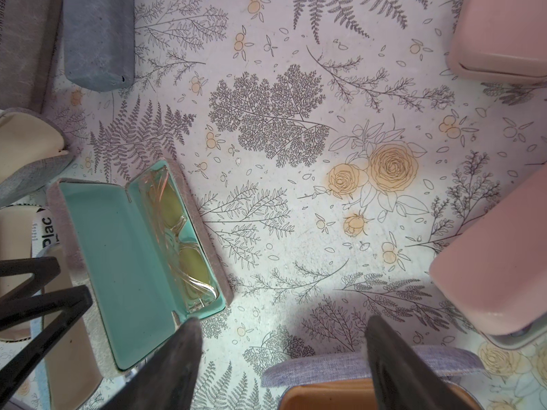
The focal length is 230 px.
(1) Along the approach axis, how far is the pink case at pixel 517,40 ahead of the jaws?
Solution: 14 cm
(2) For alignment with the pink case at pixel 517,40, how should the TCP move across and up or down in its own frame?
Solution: 17 cm to the right; 11 cm up
